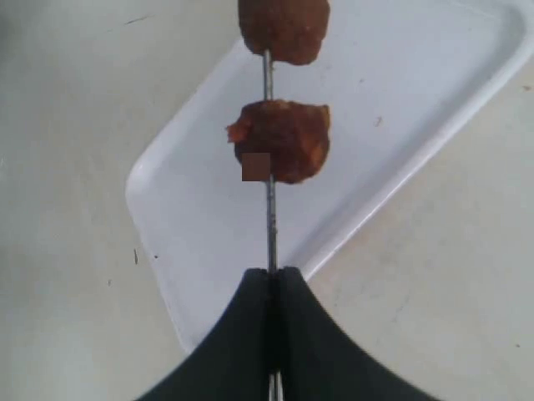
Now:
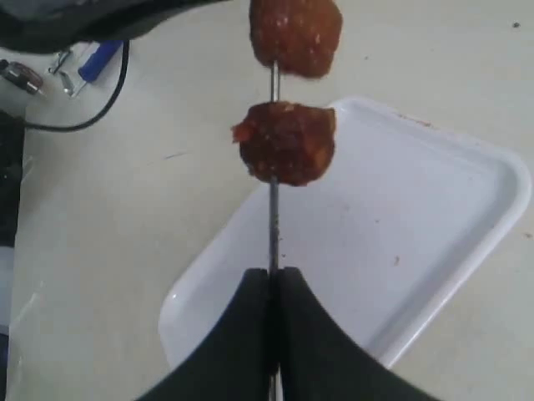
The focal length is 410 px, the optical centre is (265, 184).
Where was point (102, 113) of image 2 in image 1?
out of view
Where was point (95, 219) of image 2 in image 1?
[54, 91]
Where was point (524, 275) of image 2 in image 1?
[516, 129]
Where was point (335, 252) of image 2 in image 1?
hidden
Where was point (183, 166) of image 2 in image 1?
[149, 30]
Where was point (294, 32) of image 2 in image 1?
moved
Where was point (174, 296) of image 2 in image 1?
[141, 166]
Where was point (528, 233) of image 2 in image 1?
[527, 85]
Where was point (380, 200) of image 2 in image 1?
[367, 57]
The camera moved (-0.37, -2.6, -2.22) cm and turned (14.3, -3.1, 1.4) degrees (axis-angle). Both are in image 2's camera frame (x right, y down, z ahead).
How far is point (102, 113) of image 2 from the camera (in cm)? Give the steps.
Same point in image 1: out of view, so can't triangulate
Depth ≈ 87.7 cm
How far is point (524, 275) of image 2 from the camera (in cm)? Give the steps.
Same point in image 1: (516, 129)
Lens distortion: small
Corrected for the turn = (516, 129) rotated by (-14.3, 3.1, -1.4) degrees = (546, 225)
Parallax in y = 225 - 275 = -50 px
Pixels from centre = 225 - 184 = 41 px
Depth = (focal length · move down - pixels from centre · move ahead) / parallax = (410 · (-2.6) - 41 · (-2.22)) / (-50) = (-1066 - (-91.02)) / (-50) = -974.98 / (-50) = 19.5 cm
